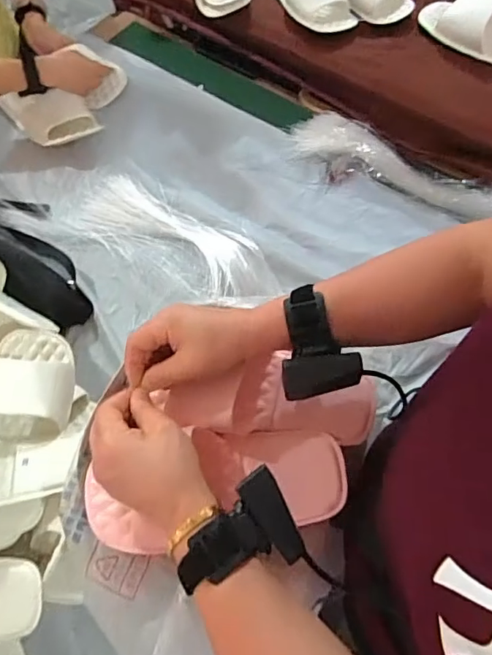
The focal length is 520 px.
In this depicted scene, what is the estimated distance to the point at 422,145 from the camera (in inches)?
33.63

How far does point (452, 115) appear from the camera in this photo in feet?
2.727

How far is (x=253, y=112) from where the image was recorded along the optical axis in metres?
0.961

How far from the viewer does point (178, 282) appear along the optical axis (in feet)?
2.696

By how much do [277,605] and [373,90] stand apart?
2.654 feet

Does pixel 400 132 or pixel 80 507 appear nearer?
pixel 80 507

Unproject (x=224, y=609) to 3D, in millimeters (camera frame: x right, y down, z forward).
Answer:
(-12, 183, 378)

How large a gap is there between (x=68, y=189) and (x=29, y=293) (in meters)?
0.226

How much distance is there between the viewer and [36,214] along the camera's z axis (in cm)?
89.2

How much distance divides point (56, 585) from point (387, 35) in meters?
0.982

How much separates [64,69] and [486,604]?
3.235 feet

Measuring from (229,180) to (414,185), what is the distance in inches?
12.84

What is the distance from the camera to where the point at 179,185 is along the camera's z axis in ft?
2.976

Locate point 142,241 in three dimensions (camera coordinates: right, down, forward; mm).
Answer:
(-168, -153, 863)

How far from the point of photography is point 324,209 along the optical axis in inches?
34.60

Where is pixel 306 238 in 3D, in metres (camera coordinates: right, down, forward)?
(0.104, -0.158, 0.855)

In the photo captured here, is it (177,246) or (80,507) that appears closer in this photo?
(80,507)

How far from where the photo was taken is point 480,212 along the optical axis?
0.830 metres

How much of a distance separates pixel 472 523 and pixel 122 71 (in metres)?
1.033

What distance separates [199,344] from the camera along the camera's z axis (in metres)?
0.467
